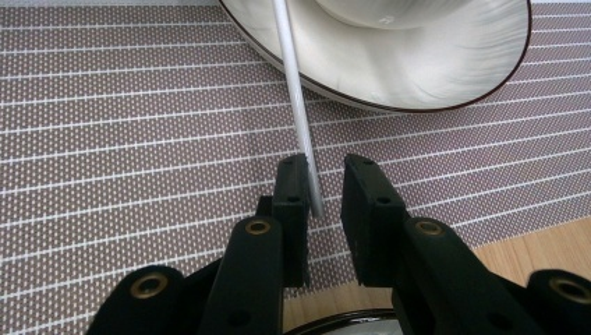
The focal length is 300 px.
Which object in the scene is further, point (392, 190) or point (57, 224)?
point (57, 224)

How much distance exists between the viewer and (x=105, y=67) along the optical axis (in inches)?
5.49

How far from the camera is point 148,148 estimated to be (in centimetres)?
13.2

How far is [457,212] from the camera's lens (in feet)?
0.509

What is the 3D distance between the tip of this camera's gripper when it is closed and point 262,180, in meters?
0.035

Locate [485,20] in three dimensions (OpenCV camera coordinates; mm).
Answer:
(113, -86, 177)

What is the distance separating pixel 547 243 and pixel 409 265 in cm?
14.4

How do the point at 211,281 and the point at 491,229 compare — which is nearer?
the point at 211,281

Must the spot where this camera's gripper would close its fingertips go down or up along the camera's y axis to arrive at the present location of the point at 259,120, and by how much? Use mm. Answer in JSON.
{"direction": "up", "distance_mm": 29}

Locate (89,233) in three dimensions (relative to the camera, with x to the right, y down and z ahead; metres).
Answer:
(-0.080, 0.026, 0.118)

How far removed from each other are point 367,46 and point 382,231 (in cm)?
12.4

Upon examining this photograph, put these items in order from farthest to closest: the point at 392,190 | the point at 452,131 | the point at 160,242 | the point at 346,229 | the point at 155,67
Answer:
the point at 452,131 → the point at 155,67 → the point at 160,242 → the point at 346,229 → the point at 392,190

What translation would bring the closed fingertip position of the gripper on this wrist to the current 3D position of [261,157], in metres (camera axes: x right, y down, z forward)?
(-0.025, -0.011, 0.030)

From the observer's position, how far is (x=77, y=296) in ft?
0.364

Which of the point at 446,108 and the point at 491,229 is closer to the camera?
the point at 446,108

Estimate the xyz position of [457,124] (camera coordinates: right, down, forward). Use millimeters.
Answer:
(93, -24, 173)

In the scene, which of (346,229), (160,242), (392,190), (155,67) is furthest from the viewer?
(155,67)

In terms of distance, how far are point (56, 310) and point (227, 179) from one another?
7.7 cm

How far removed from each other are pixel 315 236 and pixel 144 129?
0.090 meters

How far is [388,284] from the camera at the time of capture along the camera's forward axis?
81 millimetres

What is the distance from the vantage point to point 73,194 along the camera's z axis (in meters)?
0.121

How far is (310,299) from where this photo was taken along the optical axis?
12.8 centimetres

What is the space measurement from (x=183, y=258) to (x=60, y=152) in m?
0.067

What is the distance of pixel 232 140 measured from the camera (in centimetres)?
14.1

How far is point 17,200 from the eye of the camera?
116 millimetres

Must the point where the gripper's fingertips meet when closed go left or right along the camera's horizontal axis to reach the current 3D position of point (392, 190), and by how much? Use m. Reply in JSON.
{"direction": "right", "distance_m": 0.017}

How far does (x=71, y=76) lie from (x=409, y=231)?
0.153m
